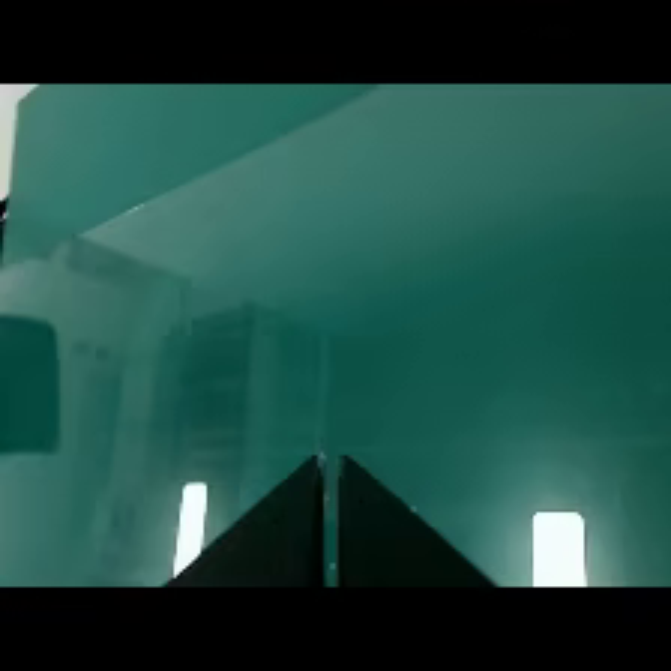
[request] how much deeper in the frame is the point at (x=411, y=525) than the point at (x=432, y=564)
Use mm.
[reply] around 21 millimetres
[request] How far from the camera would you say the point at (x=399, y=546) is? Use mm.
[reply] around 128 millimetres
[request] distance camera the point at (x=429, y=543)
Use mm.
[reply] around 124 millimetres
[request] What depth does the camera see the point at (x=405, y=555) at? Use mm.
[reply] around 124 millimetres
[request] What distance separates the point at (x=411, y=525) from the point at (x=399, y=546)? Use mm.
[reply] around 9 millimetres
